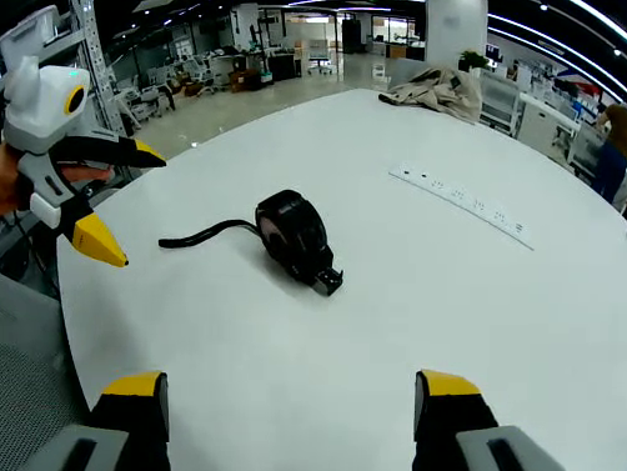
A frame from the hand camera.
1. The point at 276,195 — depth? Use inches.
11.0 in
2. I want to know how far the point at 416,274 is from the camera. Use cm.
29.9 cm
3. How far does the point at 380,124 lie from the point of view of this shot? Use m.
0.655 m
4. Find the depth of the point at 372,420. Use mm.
184 mm
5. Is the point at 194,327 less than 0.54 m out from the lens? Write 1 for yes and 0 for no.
1
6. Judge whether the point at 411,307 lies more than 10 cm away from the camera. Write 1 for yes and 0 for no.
1
